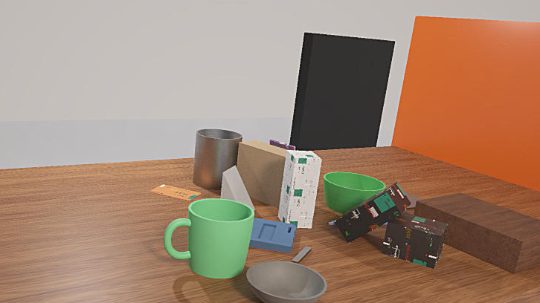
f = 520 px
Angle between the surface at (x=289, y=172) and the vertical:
1 degree
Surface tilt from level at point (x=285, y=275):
52 degrees
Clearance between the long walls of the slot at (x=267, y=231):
0.021 m
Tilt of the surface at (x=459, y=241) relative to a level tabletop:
90 degrees
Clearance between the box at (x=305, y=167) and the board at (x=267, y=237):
0.005 m
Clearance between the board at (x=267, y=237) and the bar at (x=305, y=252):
0.013 m
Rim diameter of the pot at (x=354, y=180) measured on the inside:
0.112 m
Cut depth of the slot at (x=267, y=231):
0.003 m
